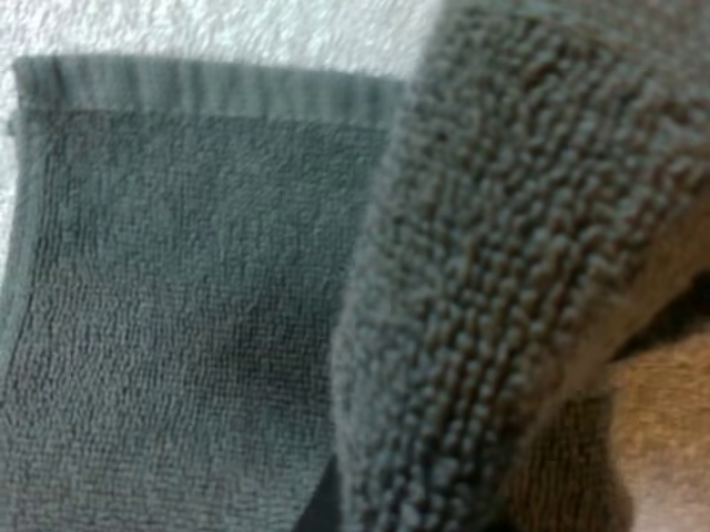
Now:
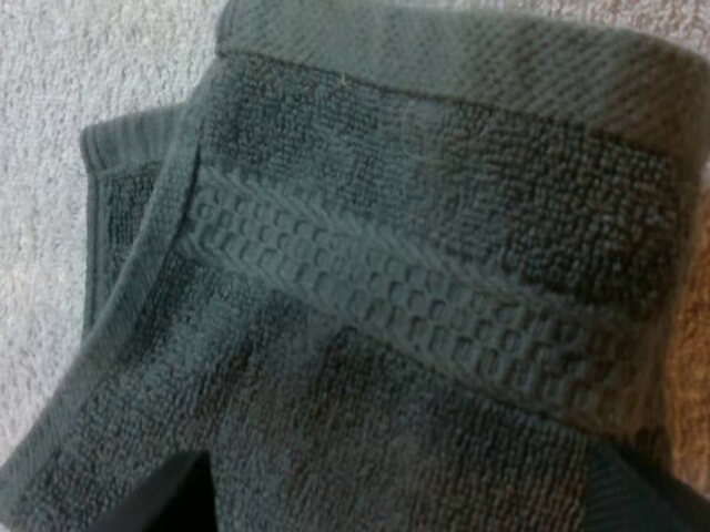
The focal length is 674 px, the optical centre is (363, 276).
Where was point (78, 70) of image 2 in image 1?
out of view
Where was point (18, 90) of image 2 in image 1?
out of view
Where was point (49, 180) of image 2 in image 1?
out of view
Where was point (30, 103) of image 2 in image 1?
out of view
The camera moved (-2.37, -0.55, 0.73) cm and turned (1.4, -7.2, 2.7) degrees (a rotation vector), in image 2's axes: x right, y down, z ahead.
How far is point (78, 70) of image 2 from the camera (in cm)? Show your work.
Same point in image 1: out of view, so can't triangulate
Estimated depth ≈ 21.1 cm
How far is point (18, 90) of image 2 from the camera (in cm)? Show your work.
Same point in image 1: out of view, so can't triangulate
Estimated depth ≈ 21.6 cm
